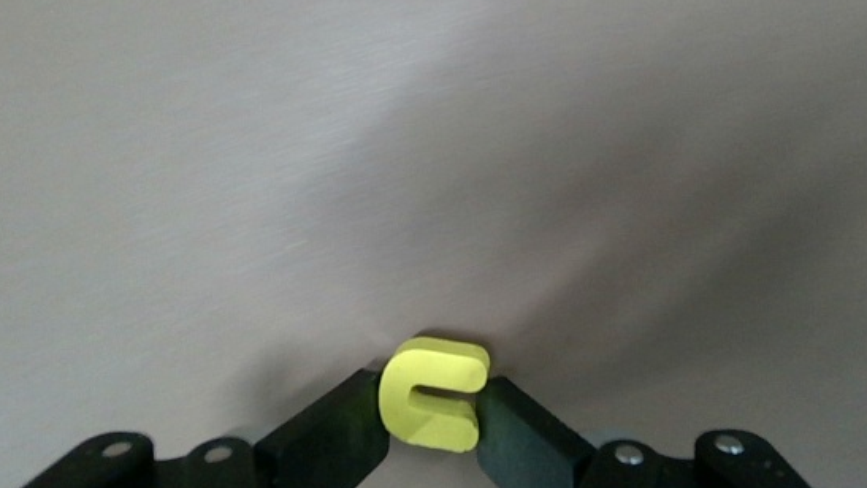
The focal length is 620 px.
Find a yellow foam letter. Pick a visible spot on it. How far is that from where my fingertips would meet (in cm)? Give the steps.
Where the fingertips would meet: pixel (432, 390), depth ≈ 16.4 cm
Yellow foam letter: pixel (439, 422), depth ≈ 14.1 cm
Ahead = object depth - fingertip depth = 14.1 - 16.4 = -2.3 cm
Right of the fingertips ≈ 0.3 cm
Down from the fingertips ≈ -0.1 cm
Total distance = √(ahead² + right² + down²) = √((-2.3)² + 0.3² + (-0.1)²) = 2.3 cm
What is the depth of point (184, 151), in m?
0.157
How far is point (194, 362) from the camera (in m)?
0.160
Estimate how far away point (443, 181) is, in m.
0.154
